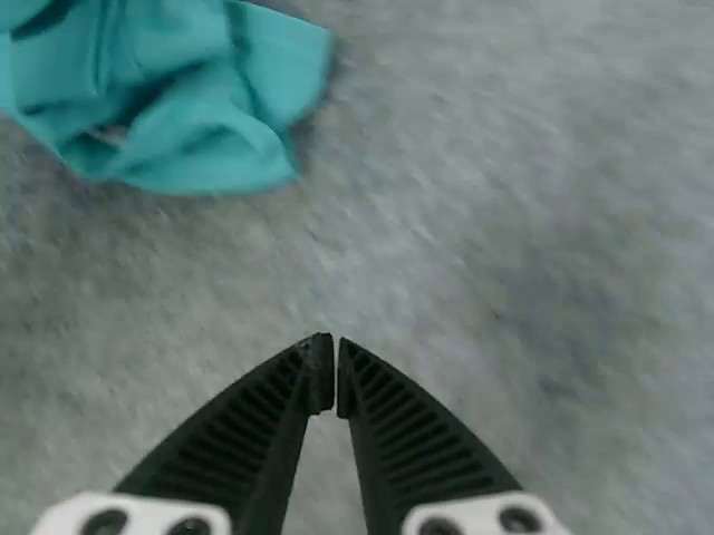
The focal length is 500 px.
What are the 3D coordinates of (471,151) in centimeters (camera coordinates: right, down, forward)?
(5.3, -6.0, 25.7)

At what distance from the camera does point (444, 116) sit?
0.829 feet

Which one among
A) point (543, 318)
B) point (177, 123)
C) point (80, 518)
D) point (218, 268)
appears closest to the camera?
point (80, 518)

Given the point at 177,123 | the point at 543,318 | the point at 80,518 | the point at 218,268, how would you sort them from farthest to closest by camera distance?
the point at 543,318 > the point at 218,268 > the point at 177,123 > the point at 80,518

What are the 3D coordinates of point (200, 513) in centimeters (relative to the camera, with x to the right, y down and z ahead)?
(-2.3, 3.4, 7.1)

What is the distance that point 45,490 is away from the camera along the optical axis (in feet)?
0.80

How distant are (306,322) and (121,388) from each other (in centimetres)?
9.3

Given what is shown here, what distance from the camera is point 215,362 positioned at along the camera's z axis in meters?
0.25

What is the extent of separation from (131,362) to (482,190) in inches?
7.63

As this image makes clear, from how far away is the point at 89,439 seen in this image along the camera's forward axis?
0.24 metres

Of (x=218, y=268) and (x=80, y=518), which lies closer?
(x=80, y=518)

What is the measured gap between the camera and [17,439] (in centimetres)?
23.9

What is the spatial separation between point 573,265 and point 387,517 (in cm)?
22.6

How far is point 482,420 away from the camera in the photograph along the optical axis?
27.5 cm

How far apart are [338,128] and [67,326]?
0.16 meters

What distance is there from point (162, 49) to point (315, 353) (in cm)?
16.1

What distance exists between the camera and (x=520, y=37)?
255mm

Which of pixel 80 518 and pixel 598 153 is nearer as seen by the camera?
pixel 80 518

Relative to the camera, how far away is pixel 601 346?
0.28 m

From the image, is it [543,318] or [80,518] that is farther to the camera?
[543,318]

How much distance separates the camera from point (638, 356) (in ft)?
0.93

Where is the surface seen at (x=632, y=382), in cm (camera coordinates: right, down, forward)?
(15.0, 6.5, 28.6)
